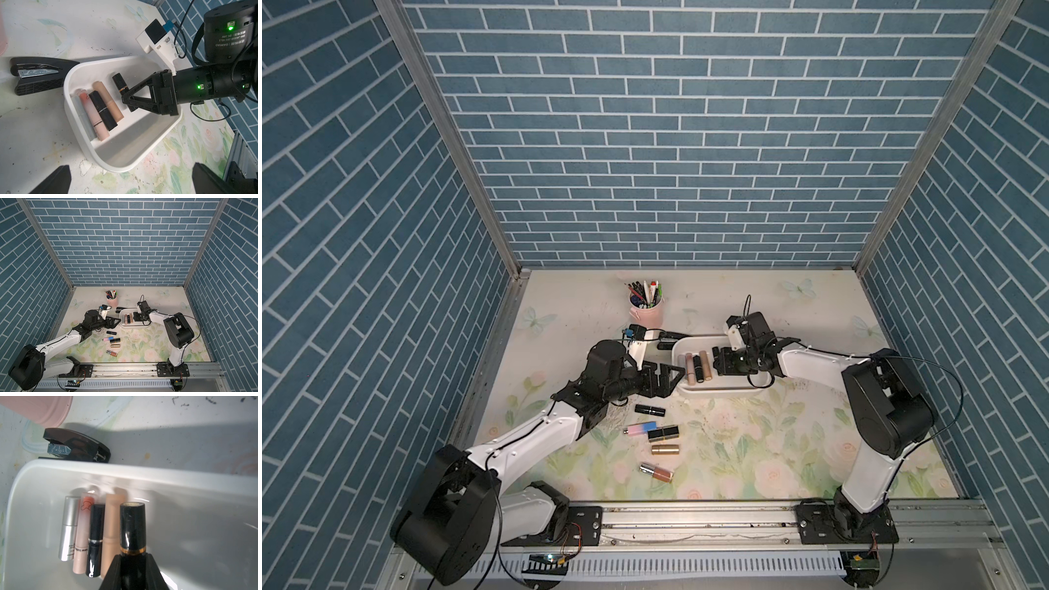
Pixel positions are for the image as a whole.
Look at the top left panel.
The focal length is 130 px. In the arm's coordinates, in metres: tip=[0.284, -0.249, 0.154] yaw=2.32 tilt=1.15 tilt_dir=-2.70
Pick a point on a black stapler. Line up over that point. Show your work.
Black stapler: at (39, 76)
Where the gripper would land: (75, 176)
Offset right in the picture ≈ -0.089 m
Offset up in the picture ≈ 0.118 m
Picture right, in the arm's axes = (cos(yaw), sin(yaw)) = (cos(2.32), sin(2.32)) = (-0.681, 0.732)
Picture up, in the arm's axes = (-sin(yaw), cos(yaw)) = (-0.732, -0.681)
Move = offset right × picture right + offset up × picture up = -0.089 × (-0.681, 0.732) + 0.118 × (-0.732, -0.681) = (-0.026, -0.146) m
Goal = tip + move = (0.284, -0.249) + (-0.026, -0.146) = (0.258, -0.395) m
Distance to move = √((-0.026)² + (-0.146)²) = 0.148 m
Lined up before the move (within 0.02 m)? 0.148 ≥ 0.02, so no
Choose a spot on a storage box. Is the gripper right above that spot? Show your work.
Storage box: at (77, 68)
Where the gripper would land: (75, 176)
Offset right in the picture ≈ -0.046 m
Offset up in the picture ≈ 0.124 m
Picture right, in the arm's axes = (cos(yaw), sin(yaw)) = (cos(2.32), sin(2.32)) = (-0.681, 0.732)
Picture up, in the arm's axes = (-sin(yaw), cos(yaw)) = (-0.732, -0.681)
Move = offset right × picture right + offset up × picture up = -0.046 × (-0.681, 0.732) + 0.124 × (-0.732, -0.681) = (-0.059, -0.118) m
Goal = tip + move = (0.284, -0.249) + (-0.059, -0.118) = (0.225, -0.367) m
Distance to move = √((-0.059)² + (-0.118)²) = 0.132 m
Lined up (within 0.02 m)? 0.132 ≥ 0.02, so no
